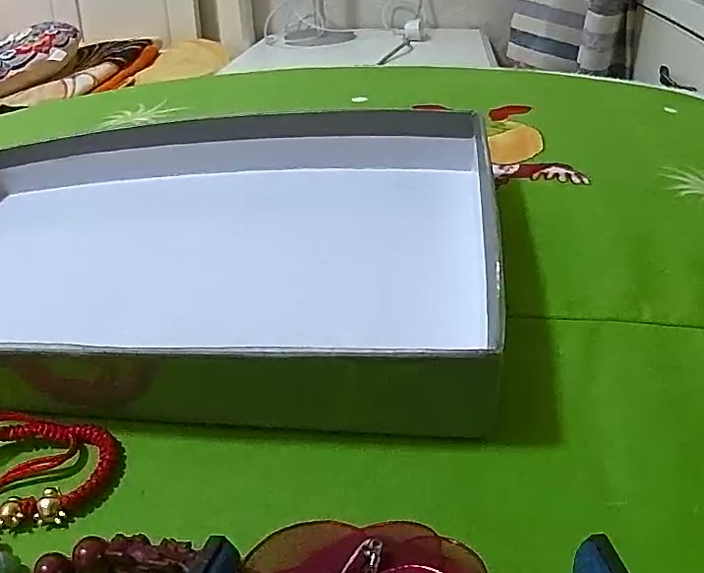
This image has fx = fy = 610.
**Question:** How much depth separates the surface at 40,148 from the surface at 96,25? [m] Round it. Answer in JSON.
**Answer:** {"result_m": 1.03}

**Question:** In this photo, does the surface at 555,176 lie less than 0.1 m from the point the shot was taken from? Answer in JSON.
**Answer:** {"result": false}

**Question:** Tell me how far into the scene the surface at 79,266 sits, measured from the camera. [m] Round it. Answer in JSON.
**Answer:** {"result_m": 0.25}

